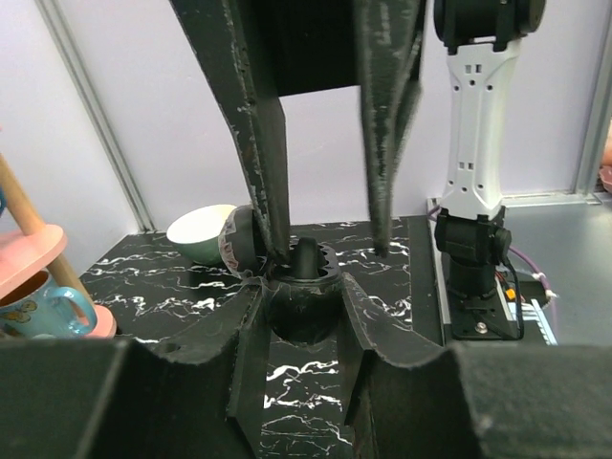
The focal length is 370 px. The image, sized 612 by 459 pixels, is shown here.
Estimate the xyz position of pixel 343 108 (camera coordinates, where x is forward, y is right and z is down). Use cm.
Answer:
(75.2, 7.4, -25.2)

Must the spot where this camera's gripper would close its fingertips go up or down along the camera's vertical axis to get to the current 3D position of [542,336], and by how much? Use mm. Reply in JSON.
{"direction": "down", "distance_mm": 111}

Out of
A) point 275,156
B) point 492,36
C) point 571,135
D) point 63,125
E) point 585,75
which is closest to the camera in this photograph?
point 275,156

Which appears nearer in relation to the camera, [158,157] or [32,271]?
[32,271]

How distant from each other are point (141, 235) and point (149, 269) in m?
0.188

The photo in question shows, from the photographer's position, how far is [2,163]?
502mm

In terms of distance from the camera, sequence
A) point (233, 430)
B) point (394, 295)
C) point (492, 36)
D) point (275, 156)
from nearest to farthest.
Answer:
point (233, 430) < point (275, 156) < point (492, 36) < point (394, 295)

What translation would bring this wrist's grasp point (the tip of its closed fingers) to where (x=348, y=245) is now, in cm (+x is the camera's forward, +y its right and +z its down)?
(58.1, 8.2, 0.5)

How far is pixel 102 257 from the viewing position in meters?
0.876

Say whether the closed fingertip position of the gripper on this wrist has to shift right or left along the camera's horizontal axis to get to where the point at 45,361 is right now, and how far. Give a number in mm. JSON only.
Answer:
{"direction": "left", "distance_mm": 21}

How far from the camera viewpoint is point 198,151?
0.873 meters

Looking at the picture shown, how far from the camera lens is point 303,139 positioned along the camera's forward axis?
800 mm

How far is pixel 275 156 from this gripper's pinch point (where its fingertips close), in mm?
51

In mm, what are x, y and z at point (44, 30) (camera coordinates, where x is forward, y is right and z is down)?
(759, -541, -418)

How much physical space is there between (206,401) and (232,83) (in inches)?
3.32

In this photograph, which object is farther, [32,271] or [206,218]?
[206,218]

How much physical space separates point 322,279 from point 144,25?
837mm

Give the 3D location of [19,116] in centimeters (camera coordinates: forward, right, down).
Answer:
(70.6, -55.1, -22.4)

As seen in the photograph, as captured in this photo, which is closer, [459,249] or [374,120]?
[374,120]

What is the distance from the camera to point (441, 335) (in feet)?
1.655

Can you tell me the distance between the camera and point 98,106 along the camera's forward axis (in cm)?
85.6

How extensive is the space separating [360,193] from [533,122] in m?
0.364

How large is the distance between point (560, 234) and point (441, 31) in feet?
1.465

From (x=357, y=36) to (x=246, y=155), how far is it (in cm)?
4.4

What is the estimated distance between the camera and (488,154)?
41.8 centimetres

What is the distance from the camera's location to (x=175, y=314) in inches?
25.33

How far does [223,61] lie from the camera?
4.06 inches
